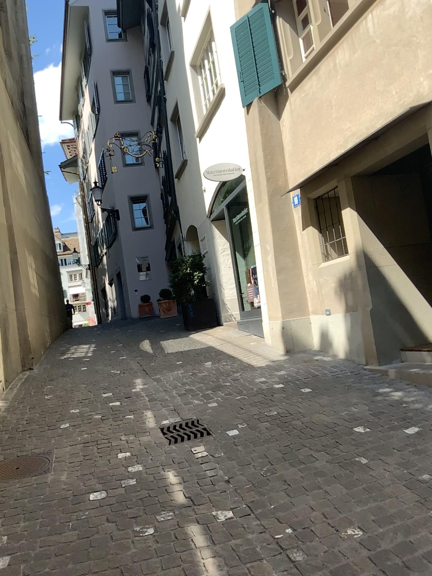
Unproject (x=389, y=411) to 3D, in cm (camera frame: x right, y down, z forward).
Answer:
(138, 101, 385)

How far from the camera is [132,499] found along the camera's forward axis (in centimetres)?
290

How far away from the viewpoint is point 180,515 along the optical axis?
8.83ft

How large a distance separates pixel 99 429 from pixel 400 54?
4.34 meters

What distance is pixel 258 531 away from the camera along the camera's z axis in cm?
249

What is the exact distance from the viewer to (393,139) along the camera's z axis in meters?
4.54

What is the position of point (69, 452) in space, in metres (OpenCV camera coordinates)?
(-1.16, 1.30, 3.77)

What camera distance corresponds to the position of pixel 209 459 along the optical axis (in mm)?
3436

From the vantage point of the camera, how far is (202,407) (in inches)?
182

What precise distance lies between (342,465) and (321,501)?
1.45 feet

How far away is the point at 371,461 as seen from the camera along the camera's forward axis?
3061 millimetres

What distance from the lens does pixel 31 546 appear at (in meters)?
2.49

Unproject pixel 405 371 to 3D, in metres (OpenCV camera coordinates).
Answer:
(1.90, 0.86, 4.84)

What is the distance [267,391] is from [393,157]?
265 cm

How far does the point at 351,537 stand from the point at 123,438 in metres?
2.18

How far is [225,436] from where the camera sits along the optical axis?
3824mm
